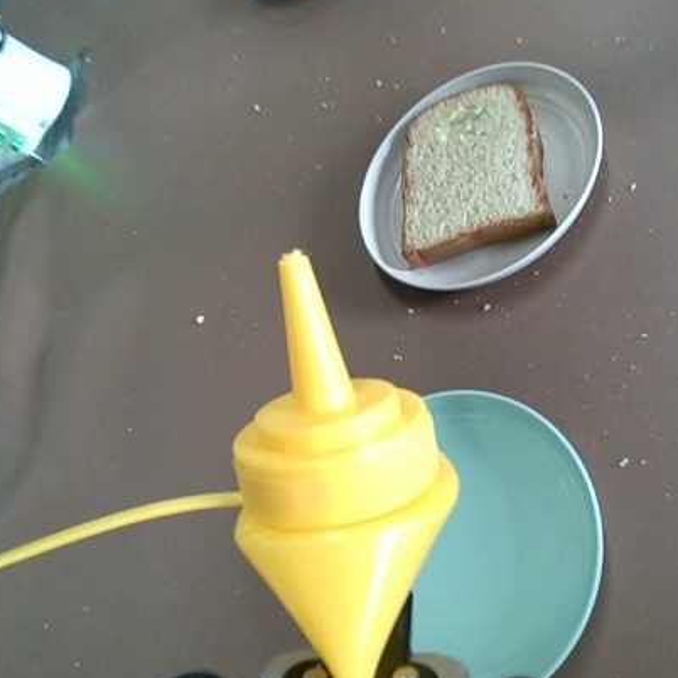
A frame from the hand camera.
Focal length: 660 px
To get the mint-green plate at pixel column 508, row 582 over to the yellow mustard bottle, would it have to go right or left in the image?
left

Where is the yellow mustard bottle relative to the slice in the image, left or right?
left

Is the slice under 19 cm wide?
yes

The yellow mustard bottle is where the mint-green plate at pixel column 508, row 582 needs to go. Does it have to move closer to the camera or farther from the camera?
closer

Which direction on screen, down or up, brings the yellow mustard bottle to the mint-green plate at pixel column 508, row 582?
down

